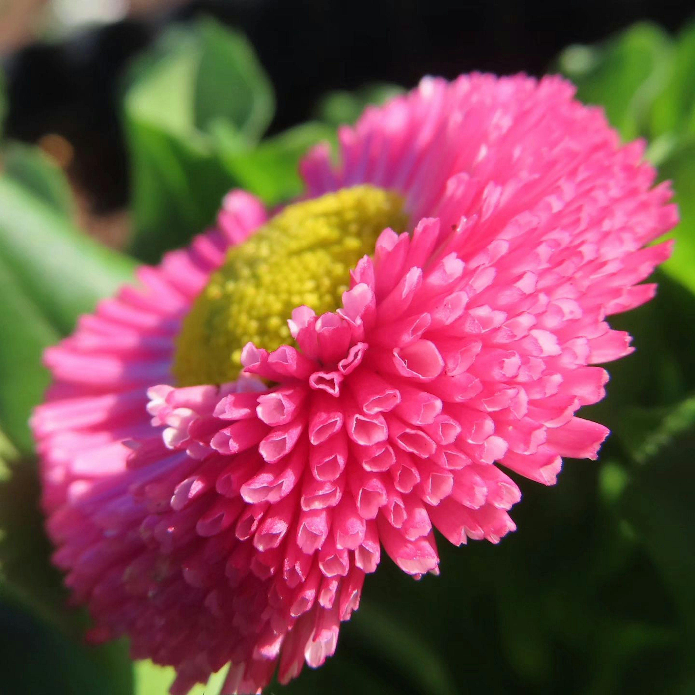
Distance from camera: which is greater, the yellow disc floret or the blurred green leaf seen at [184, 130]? the blurred green leaf
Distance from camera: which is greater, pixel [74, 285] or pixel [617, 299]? pixel [74, 285]
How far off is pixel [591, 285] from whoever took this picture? roughly 4.7 centimeters
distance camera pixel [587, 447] roughly 4.5 centimeters
